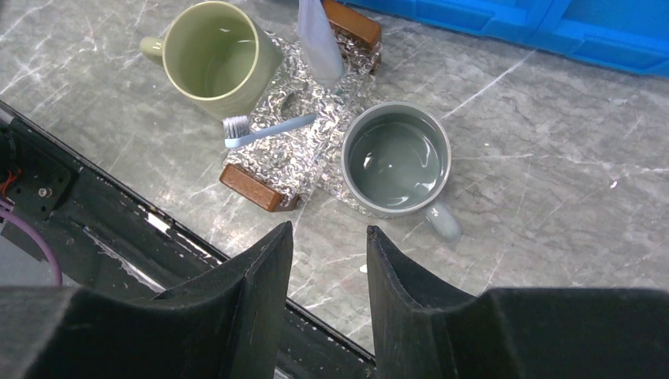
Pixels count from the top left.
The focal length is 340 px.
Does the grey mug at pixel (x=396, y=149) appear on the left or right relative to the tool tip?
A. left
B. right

B. right

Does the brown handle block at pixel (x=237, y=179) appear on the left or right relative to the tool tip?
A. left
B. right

A. left

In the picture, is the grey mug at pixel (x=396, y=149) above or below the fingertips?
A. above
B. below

A. above

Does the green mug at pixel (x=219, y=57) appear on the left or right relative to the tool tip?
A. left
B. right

A. left

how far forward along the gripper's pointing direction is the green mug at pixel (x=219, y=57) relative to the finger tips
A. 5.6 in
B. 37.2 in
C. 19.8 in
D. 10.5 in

D. 10.5 in

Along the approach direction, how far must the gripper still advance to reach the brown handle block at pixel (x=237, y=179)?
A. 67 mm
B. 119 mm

B. 119 mm

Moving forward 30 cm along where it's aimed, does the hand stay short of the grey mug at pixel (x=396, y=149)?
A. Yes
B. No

B. No

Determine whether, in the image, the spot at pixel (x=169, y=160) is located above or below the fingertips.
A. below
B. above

B. above

